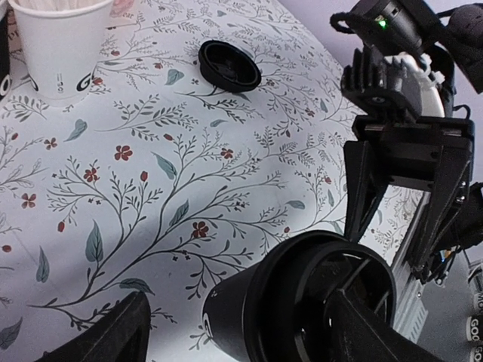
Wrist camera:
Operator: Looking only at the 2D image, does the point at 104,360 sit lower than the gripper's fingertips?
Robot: Yes.
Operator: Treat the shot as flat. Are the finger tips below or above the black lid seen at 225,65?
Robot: In the shot, the finger tips are below the black lid seen at 225,65.
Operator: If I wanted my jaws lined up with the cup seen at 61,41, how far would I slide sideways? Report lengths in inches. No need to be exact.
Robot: I'd say 5 inches to the left.
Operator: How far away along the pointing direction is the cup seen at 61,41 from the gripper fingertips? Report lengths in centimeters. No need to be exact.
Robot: Approximately 10 centimeters.
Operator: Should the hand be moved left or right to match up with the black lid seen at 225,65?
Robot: left
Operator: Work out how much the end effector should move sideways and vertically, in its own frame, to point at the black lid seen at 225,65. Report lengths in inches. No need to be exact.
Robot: Shift 1 inch to the left and 3 inches up.
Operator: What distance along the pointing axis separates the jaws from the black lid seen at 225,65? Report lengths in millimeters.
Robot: It's 294 millimeters.
